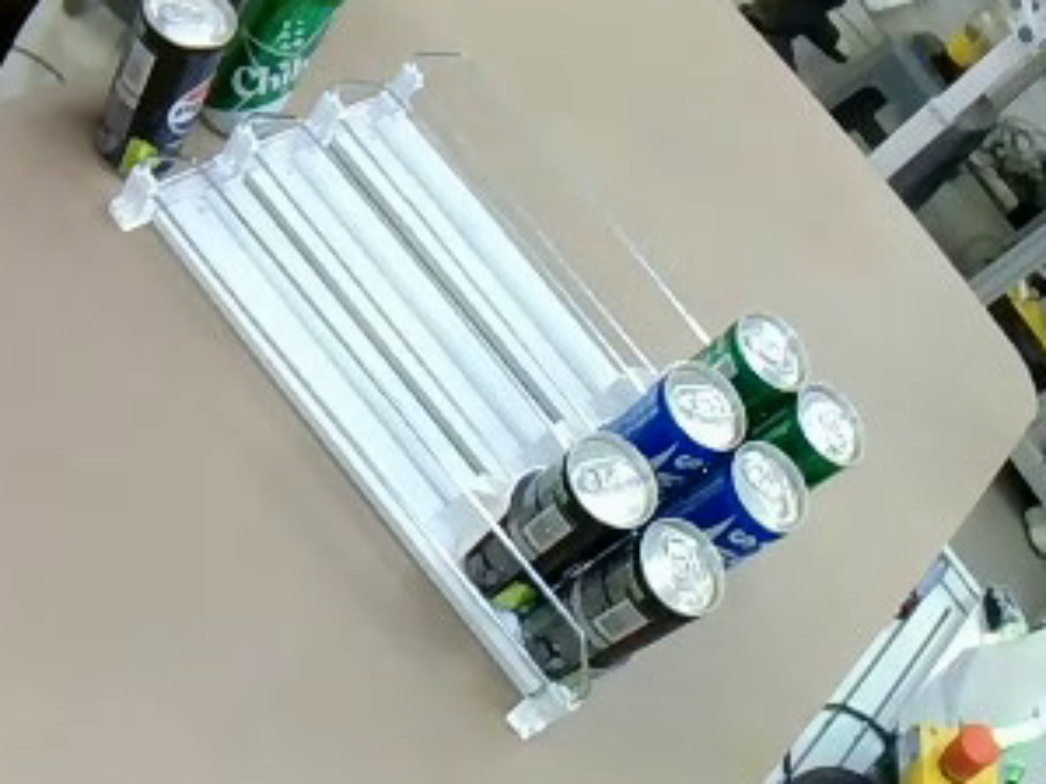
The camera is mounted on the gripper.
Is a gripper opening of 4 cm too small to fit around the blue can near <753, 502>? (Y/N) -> Y
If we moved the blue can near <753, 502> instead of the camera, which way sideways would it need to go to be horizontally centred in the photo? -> left
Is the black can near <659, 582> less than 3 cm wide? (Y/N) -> N
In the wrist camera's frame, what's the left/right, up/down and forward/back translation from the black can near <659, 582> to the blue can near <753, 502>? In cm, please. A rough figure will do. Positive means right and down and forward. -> [5, -4, 3]
